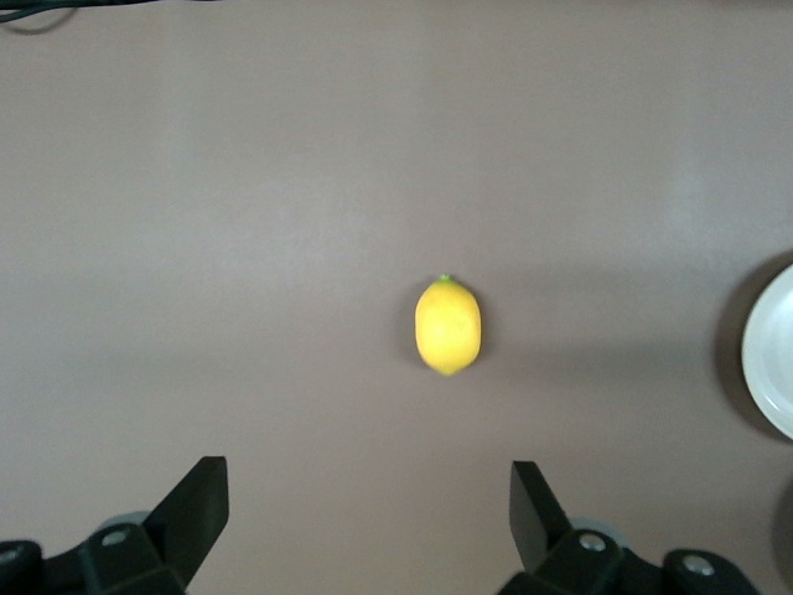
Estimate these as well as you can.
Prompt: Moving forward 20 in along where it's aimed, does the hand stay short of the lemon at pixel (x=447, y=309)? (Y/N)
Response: N

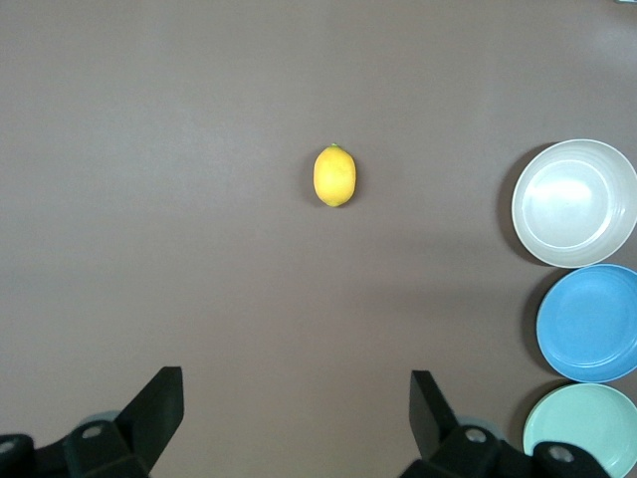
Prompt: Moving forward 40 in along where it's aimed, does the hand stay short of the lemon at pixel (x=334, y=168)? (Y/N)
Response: N

